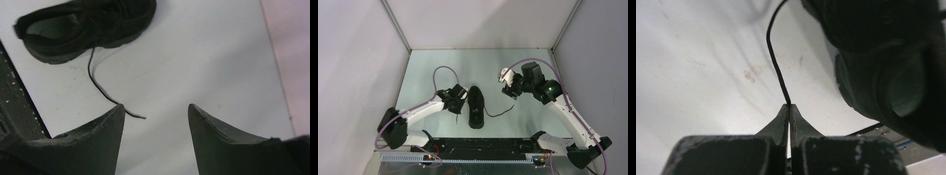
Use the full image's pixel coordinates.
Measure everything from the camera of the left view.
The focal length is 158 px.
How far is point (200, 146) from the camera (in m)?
0.108
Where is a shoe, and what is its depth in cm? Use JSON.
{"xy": [87, 21], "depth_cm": 26.9}
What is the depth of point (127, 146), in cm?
39.7
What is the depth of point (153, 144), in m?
0.417
